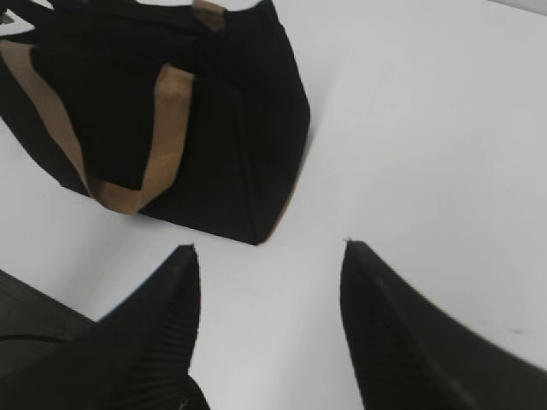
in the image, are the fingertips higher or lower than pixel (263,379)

Higher.

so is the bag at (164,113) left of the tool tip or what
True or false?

True.

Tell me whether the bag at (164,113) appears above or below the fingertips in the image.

Above.

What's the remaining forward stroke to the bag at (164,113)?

21.4 centimetres.

